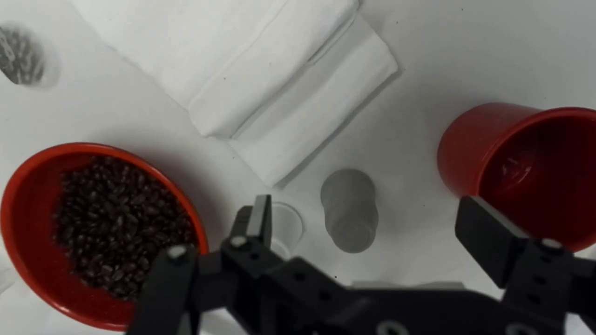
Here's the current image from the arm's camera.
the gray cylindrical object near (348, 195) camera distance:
24.2 cm.
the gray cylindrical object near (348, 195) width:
3.7 cm.
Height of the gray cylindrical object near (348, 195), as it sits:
7.3 cm.
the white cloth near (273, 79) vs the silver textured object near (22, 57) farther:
The silver textured object.
